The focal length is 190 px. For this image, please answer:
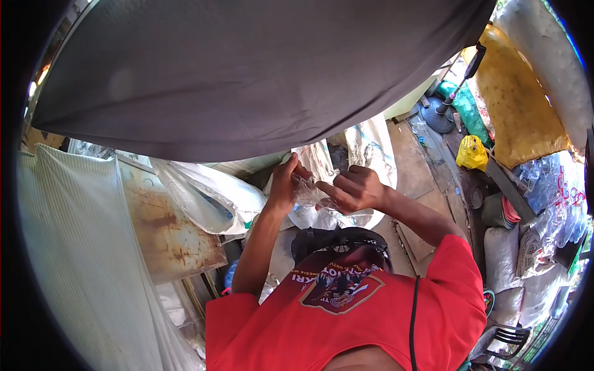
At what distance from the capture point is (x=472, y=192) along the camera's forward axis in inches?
48.63

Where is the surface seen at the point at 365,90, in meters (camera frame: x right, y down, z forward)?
(0.245, -0.362, 0.751)

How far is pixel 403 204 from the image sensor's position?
348 mm

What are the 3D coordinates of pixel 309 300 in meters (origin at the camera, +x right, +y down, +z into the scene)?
(-0.001, 0.226, 0.281)

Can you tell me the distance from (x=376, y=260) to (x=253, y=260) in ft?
1.00

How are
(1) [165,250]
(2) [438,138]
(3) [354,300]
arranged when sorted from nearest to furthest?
(3) [354,300] → (1) [165,250] → (2) [438,138]

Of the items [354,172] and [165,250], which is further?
[165,250]

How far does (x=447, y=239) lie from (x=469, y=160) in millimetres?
1532

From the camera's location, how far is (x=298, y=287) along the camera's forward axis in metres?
0.35

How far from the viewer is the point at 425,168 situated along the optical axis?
1.41 meters

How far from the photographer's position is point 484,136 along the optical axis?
3.972 ft

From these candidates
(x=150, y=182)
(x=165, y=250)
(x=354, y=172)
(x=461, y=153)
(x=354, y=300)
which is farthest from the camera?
(x=461, y=153)

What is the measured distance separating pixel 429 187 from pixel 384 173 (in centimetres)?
57.4

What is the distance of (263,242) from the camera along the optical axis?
37.5 cm

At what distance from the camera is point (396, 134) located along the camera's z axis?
4.888 feet

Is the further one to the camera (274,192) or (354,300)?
(274,192)

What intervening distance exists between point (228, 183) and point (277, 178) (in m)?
0.78

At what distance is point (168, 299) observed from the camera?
686 millimetres

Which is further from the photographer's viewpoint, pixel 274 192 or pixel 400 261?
pixel 400 261

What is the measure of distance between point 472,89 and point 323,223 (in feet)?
6.21

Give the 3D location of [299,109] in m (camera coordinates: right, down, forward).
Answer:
(-0.041, -0.250, 0.714)

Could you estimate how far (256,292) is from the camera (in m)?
0.38

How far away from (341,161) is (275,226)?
3.343ft
